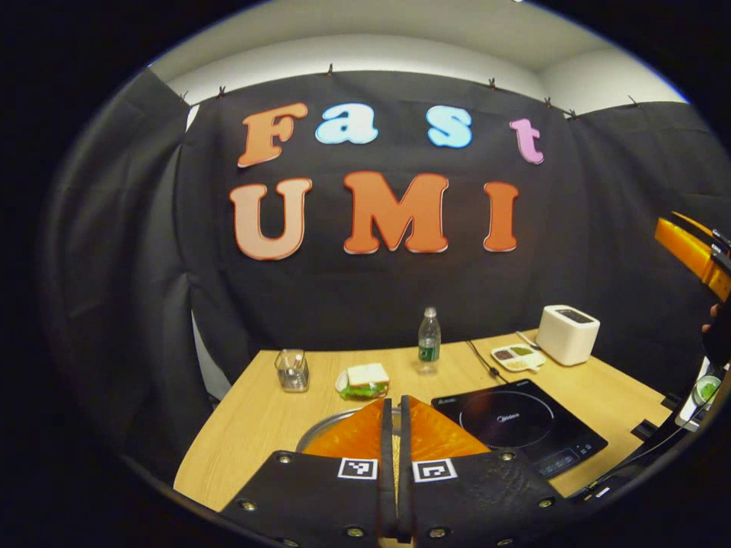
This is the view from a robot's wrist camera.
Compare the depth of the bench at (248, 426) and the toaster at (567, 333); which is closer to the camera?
The bench.
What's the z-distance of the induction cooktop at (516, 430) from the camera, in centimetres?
29.1 cm.
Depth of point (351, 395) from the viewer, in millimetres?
522 mm.
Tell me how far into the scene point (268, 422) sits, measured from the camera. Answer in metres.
0.410 m.
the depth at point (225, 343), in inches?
33.0 in.
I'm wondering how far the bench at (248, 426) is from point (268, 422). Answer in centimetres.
4.9 cm.
